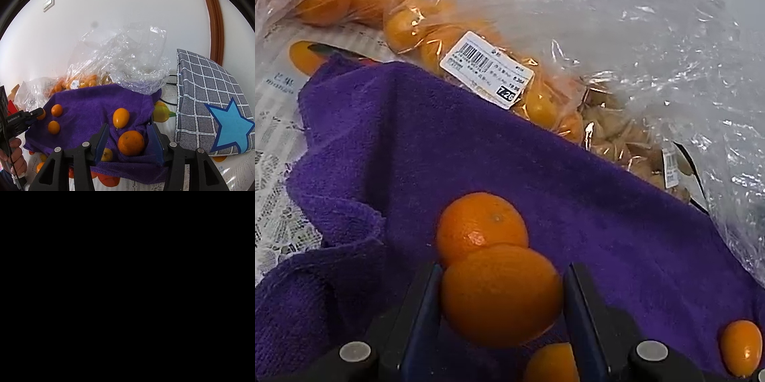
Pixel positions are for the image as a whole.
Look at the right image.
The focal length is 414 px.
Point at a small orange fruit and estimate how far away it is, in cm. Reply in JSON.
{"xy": [499, 286], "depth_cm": 10.8}
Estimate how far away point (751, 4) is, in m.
0.369
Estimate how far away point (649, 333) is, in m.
0.219
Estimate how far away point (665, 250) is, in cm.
28.6
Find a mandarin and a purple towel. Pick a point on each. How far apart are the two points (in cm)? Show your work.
Mandarin: pixel (479, 222), depth ≈ 16.7 cm
Purple towel: pixel (401, 159), depth ≈ 19.2 cm
Offset in the image plane ≈ 4.7 cm
Depth offset = 19.2 − 16.7 = 2.5 cm
Total distance = √(offset in the image plane² + depth offset²) = √(4.7² + 2.5²) = 5.3 cm
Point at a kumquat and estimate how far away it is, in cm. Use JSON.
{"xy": [741, 346], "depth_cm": 22.7}
